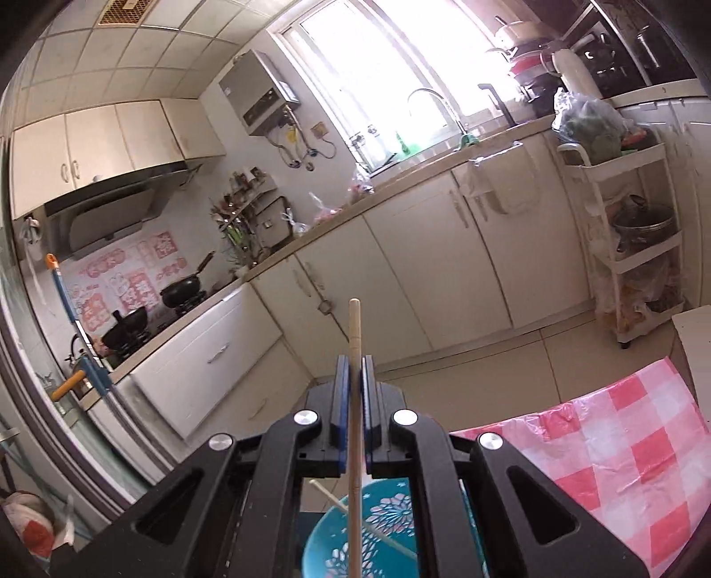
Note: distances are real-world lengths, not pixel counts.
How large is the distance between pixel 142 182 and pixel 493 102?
6.101ft

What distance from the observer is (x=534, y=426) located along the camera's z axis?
0.28 metres

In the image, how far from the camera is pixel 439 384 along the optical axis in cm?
105.2

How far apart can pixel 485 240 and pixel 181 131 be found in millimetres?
1909

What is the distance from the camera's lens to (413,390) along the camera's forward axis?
1.11m

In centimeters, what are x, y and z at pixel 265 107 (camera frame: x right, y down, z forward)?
(-52.4, -109.7, 123.5)

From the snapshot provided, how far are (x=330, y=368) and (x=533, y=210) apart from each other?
1.22 metres

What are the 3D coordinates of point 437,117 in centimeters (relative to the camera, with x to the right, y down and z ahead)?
(44.2, -96.8, 119.3)

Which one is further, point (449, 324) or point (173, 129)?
point (173, 129)

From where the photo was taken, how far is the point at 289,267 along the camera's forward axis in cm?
121.6

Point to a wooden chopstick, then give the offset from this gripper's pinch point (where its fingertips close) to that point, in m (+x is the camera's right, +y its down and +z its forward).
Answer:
(354, 325), offset (-0.002, -0.022, 0.013)

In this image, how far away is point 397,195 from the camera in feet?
3.01

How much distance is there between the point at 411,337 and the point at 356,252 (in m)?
0.44

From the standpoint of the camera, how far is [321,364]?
1.46 m

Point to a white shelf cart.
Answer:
[631,267]

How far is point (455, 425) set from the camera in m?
0.83

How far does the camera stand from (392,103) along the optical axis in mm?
1229

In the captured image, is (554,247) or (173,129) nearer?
(554,247)

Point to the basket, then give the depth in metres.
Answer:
[382, 525], 0.177 metres

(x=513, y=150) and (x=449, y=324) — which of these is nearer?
(x=513, y=150)
